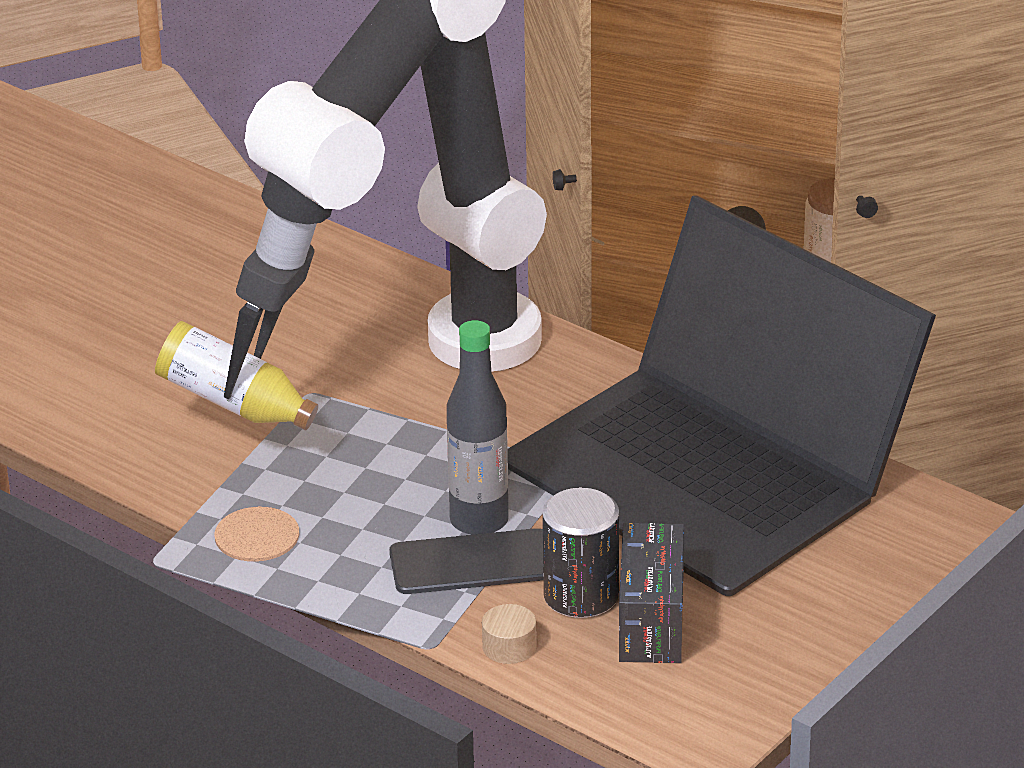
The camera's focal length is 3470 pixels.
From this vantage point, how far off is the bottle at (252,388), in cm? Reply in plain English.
353 cm from the camera.
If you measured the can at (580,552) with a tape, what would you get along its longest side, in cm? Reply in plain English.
I'd say 13 cm.
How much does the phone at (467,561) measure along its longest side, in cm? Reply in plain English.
Roughly 15 cm.
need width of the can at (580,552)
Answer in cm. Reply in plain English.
About 7 cm, judging by the image.
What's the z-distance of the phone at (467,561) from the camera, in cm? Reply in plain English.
Roughly 346 cm.
